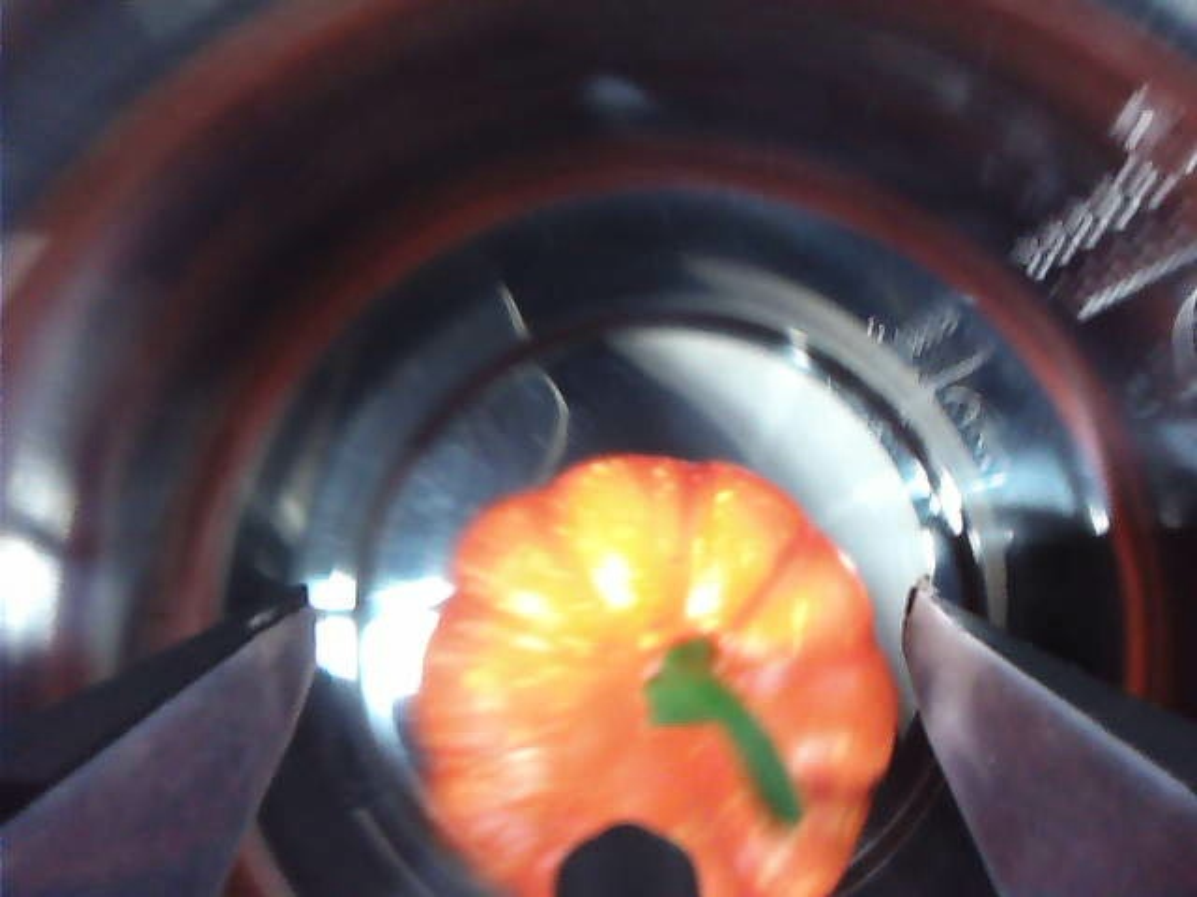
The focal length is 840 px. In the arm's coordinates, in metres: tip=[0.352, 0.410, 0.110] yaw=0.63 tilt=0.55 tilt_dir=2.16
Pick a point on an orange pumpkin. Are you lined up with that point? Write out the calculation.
Orange pumpkin: at (653, 673)
Where the gripper would land: (612, 608)
Offset right in the picture ~ 0.004 m
Offset up in the picture ~ -0.008 m
Picture right, in the arm's axes = (cos(yaw), sin(yaw)) = (cos(0.63), sin(0.63)) = (0.808, 0.589)
Picture up, in the arm's axes = (-sin(yaw), cos(yaw)) = (-0.589, 0.808)
Move = offset right * picture right + offset up * picture up = 0.004 * (0.808, 0.589) + (-0.008) * (-0.589, 0.808) = (0.008, -0.004) m
Target = tip + move = (0.352, 0.410) + (0.008, -0.004) = (0.360, 0.406) m
Length of the move = sqrt(0.008**2 + (-0.004)**2) = 0.009 m
Lined up (within 0.02 m)? 0.009 < 0.02, so yes
